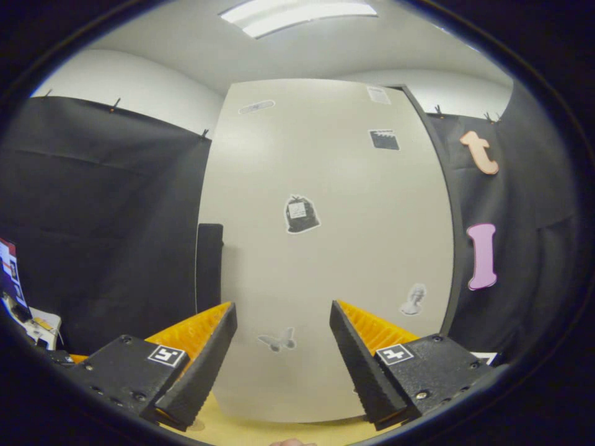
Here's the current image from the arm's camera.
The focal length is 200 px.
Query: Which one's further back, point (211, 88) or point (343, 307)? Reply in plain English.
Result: I think point (211, 88).
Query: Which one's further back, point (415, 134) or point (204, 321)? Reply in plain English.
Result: I think point (415, 134).
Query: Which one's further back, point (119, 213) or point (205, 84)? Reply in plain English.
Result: I think point (205, 84).
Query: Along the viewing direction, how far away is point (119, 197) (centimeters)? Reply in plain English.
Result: Around 55.0 cm.
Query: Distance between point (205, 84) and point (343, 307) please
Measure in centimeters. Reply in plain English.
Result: Roughly 217.8 cm.
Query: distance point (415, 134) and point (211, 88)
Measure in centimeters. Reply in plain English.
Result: I get 190.9 cm.
